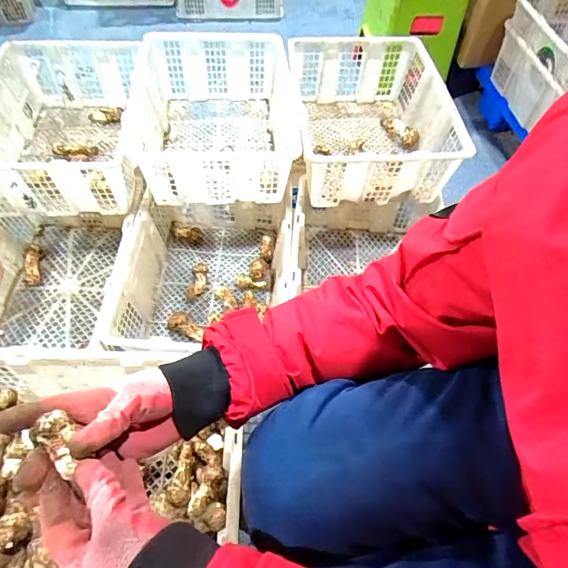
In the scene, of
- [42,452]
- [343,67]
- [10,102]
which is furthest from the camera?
[343,67]

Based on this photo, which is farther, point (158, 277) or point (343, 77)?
point (343, 77)

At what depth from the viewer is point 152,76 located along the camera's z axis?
3.262 ft

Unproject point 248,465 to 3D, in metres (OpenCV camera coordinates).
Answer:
(-0.031, 0.159, 0.340)

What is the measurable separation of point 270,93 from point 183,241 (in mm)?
486

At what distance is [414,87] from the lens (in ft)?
3.55

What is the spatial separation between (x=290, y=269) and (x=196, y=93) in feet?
1.97

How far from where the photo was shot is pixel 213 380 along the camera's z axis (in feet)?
1.18

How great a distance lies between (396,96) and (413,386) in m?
1.03

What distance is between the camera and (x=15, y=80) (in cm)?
95.7

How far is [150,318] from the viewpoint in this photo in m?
0.92

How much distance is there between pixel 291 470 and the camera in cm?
31.5

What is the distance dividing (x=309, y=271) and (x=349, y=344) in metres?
0.63

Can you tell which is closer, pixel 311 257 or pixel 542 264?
pixel 542 264

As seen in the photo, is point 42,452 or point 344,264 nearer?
point 42,452

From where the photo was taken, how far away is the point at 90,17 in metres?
1.45

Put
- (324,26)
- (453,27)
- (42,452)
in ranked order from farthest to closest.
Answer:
1. (324,26)
2. (453,27)
3. (42,452)

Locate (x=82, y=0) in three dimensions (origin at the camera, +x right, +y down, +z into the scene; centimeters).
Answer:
(-73.7, -103.4, 145.0)

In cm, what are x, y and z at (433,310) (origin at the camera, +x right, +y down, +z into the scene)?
(13.2, 2.4, 35.3)

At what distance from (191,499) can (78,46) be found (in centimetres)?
100.0

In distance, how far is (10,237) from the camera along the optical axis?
36.39 inches

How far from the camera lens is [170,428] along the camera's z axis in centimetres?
36.2

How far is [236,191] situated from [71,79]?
1.793ft
